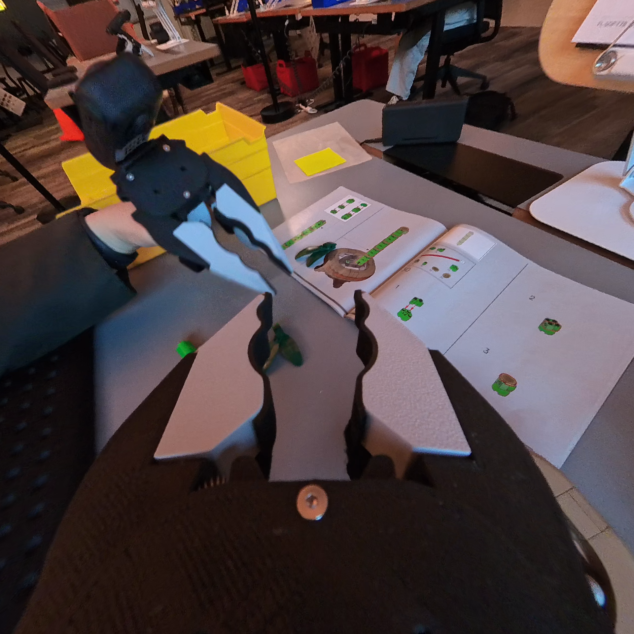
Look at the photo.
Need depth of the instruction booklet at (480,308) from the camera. That's 25.0 centimetres.
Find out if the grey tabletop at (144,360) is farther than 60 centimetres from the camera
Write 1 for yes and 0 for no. 0
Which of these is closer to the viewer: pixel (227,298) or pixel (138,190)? Pretty sure it's pixel (138,190).
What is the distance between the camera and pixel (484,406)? Close to 7.3 centimetres.
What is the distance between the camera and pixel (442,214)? It's roughly 34.6 centimetres from the lens.
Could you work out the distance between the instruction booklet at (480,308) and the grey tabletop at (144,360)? I get 34.7 centimetres.
